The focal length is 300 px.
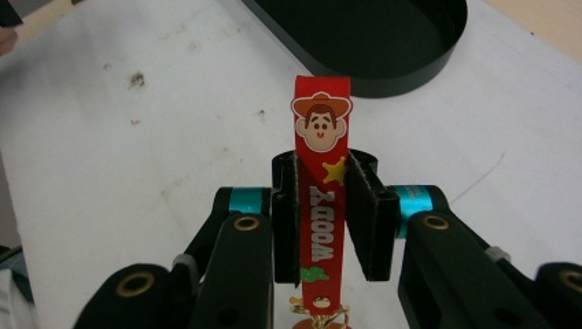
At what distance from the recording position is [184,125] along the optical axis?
0.30 meters

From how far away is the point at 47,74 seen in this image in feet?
1.19

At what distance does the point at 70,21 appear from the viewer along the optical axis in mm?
395

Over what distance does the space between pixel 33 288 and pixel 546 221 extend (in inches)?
16.55

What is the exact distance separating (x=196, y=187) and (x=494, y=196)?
0.24 metres

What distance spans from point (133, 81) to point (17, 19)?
0.343 ft

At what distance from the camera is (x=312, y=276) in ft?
0.33

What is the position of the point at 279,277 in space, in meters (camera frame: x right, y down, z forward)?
(-0.003, 0.029, 0.077)

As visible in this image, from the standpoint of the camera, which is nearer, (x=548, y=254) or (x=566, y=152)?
(x=548, y=254)

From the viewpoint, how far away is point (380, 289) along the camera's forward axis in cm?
21.5

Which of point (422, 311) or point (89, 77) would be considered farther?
point (89, 77)

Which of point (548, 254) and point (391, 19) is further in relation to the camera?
point (391, 19)

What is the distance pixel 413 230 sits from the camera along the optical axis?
0.213 ft

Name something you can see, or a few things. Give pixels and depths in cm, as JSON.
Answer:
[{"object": "red keychain strap", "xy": [320, 199], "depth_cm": 8.9}]

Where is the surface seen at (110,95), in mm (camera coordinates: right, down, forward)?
(-202, -77, 333)

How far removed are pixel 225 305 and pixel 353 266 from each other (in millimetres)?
195

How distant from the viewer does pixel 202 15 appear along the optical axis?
0.35 metres

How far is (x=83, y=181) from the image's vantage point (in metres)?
0.30
